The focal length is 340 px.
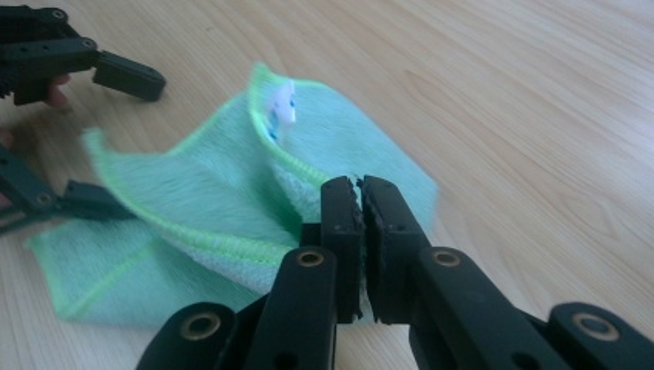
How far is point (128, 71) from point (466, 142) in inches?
8.73

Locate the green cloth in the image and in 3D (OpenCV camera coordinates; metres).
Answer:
[232, 208], at (-0.053, 0.014, 0.189)

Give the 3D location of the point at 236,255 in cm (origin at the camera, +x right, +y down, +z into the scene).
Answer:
(-4.2, 3.3, 15.7)

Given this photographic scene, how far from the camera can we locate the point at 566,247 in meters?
0.176

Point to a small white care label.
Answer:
(283,108)

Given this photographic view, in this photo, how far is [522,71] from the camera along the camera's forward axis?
0.230m

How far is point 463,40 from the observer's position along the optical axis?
24.6 centimetres

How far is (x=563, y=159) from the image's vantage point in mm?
198

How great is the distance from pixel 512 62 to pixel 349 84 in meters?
0.116

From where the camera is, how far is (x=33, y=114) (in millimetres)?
244

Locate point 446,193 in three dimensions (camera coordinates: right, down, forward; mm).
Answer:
(70, 5, 194)

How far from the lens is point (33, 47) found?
183mm

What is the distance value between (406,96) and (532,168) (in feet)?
0.294

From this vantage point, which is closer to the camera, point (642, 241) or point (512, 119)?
point (642, 241)

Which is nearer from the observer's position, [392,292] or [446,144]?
[392,292]

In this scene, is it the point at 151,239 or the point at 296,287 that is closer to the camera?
the point at 296,287

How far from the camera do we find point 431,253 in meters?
0.075

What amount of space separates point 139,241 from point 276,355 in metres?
0.174

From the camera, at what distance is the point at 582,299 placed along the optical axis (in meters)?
0.165
